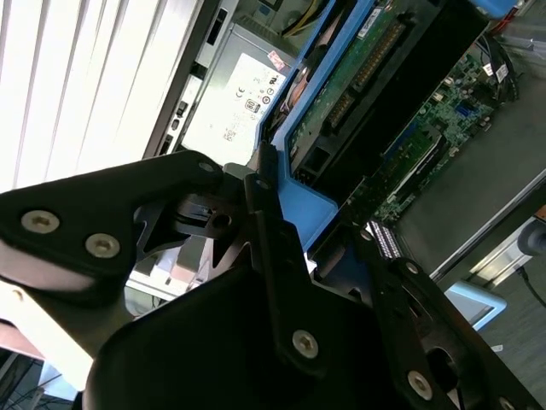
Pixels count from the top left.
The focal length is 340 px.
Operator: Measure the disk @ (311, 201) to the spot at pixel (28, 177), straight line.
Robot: As the crow flies, the disk @ (311, 201) to the spot at pixel (28, 177) is 54.2 centimetres.
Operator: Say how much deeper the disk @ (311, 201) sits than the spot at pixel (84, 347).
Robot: Subtracting the depth of the spot at pixel (84, 347) from that of the disk @ (311, 201) gives 6.9 centimetres.
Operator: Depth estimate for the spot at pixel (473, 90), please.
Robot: The spot at pixel (473, 90) appears at a camera distance of 41.8 centimetres.
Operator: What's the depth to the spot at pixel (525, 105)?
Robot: The image puts the spot at pixel (525, 105) at a depth of 39.2 centimetres.
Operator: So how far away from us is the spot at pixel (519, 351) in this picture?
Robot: The spot at pixel (519, 351) lies at roughly 204.3 centimetres from the camera.
